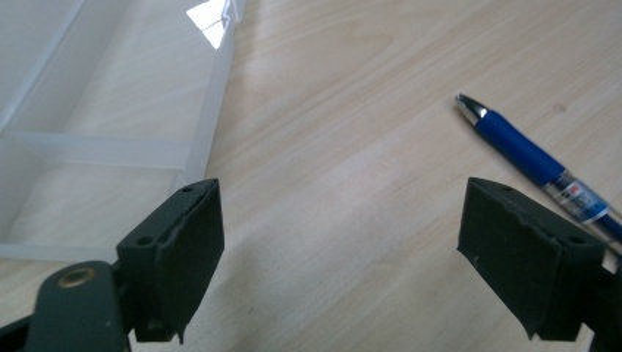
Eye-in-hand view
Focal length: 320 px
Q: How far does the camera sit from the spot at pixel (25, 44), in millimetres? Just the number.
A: 165
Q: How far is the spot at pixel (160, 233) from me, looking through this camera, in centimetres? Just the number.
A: 7
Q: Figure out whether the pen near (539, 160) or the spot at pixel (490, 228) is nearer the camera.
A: spot at pixel (490, 228)
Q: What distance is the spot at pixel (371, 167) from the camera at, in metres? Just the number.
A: 0.14
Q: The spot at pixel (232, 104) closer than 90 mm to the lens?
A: Nope
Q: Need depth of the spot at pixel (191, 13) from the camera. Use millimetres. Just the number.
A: 183
